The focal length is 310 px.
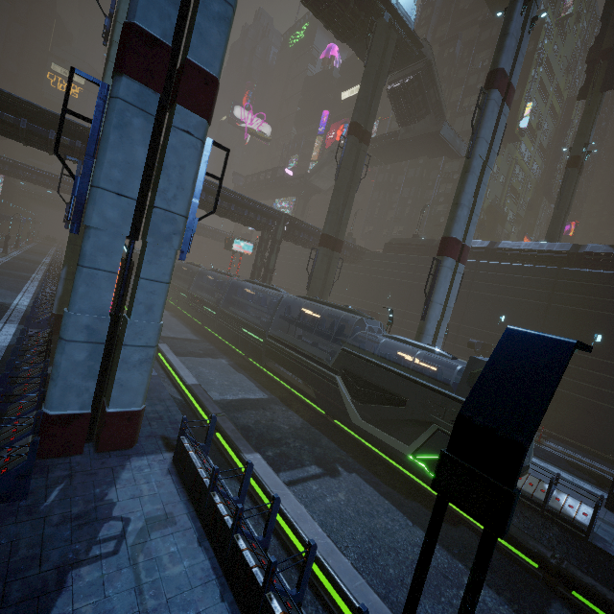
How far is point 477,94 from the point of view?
41.1 meters

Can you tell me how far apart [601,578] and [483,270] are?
22697 mm

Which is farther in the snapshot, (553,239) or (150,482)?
(553,239)

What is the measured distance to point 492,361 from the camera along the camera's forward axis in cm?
187

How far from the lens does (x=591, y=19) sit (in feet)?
157

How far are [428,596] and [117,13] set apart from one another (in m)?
25.3

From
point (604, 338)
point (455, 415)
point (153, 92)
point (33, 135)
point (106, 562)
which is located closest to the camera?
point (106, 562)

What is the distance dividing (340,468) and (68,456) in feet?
29.8

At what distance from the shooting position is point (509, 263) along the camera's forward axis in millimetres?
26031

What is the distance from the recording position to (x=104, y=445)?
316 inches

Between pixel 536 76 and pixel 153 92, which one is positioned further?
pixel 536 76

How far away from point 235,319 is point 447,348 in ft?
64.3

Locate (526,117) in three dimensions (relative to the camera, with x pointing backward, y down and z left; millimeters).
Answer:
(-38156, -23550, -27246)

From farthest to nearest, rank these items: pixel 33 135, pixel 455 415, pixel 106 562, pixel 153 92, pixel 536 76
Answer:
pixel 536 76 > pixel 33 135 > pixel 455 415 > pixel 153 92 > pixel 106 562

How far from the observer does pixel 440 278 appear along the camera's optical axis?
16.7 meters

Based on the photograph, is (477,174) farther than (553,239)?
No

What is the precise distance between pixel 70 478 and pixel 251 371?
48.5 ft

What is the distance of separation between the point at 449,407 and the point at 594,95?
32.4 meters

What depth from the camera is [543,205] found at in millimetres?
53812

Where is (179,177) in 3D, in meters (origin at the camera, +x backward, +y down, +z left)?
(-7.86, -3.30, 3.25)

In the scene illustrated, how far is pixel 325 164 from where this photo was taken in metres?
49.5

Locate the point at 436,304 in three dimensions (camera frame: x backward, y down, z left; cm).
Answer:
(-1675, -13, -709)

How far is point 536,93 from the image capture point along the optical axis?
1708 inches
